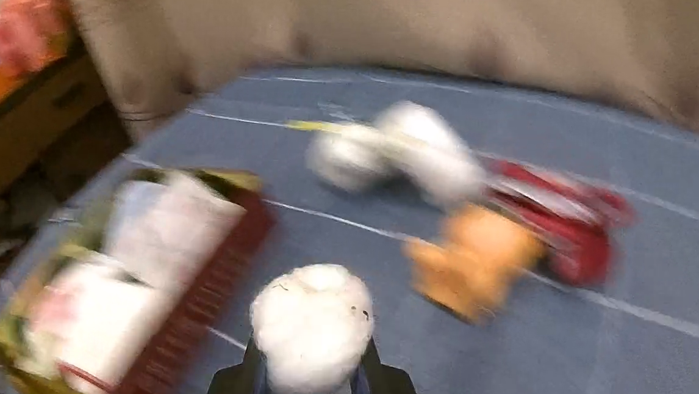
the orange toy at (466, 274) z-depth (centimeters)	18.1
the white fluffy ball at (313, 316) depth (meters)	0.108
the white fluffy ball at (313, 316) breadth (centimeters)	3.6
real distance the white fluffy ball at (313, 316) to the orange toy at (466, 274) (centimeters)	10.7
